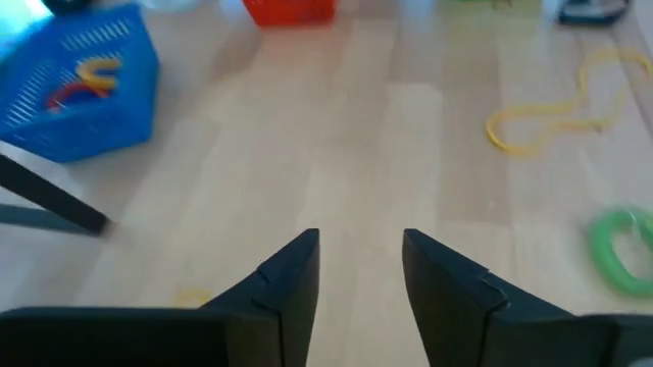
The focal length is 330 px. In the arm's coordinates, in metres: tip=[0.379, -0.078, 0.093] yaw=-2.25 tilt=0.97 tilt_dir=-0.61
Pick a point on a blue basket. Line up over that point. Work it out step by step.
Blue basket: at (98, 125)
Where the gripper would land: (367, 320)
Error right in the image: about -0.206 m
Error up in the image: about 0.146 m
Image right, in the arm's axes = (cos(yaw), sin(yaw)) = (cos(-2.25), sin(-2.25)) = (-0.628, -0.778)
Image up, in the arm's axes = (-sin(yaw), cos(yaw)) = (0.778, -0.628)
Move = error right * image right + error up * image up = -0.206 * (-0.628, -0.778) + 0.146 * (0.778, -0.628) = (0.243, 0.069) m
New position = tip + move = (0.379, -0.078) + (0.243, 0.069) = (0.622, -0.009) m
Distance to move = sqrt(0.243^2 + 0.069^2) = 0.253 m
Lined up before the move (within 0.02 m)? 0.253 >= 0.02, so no
